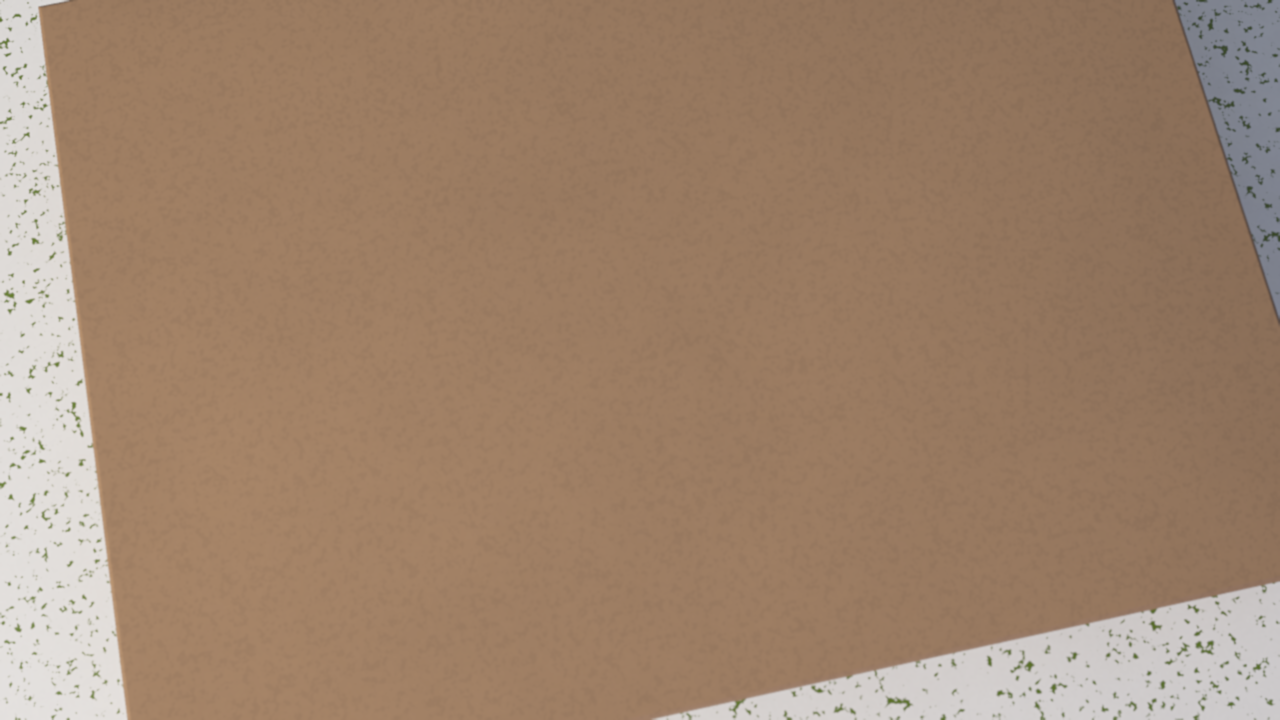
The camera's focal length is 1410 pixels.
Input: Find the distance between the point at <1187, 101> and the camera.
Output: 8.5 in
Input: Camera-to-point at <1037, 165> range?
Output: 8.4 in
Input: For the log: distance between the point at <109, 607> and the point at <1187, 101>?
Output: 7.4 in
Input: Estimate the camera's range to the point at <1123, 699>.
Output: 8.8 in
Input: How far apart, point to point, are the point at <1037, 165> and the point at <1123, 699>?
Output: 3.4 in
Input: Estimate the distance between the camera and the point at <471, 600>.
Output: 7.9 in
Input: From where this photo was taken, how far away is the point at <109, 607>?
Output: 9.0 in
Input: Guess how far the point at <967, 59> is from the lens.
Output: 8.6 in
